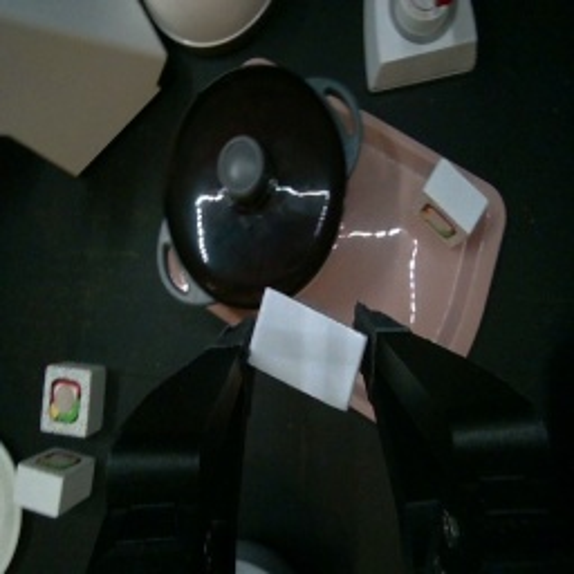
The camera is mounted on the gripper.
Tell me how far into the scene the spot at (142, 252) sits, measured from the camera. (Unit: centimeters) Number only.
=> 34.6
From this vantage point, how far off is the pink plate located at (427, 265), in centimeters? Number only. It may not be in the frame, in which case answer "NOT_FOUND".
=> 30.5
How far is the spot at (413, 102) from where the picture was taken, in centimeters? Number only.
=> 32.0
